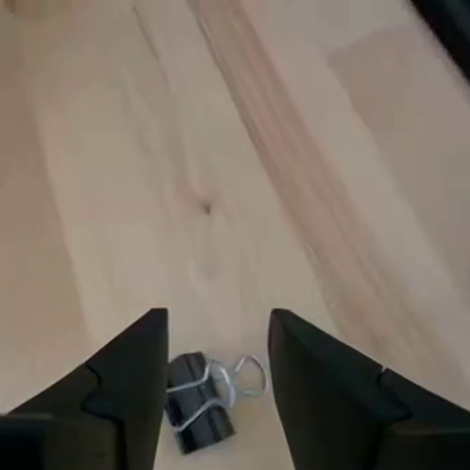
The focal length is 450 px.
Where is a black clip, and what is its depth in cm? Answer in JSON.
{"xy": [197, 406], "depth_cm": 16.6}
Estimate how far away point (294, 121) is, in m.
0.199
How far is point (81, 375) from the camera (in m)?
0.071
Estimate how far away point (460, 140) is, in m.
0.182
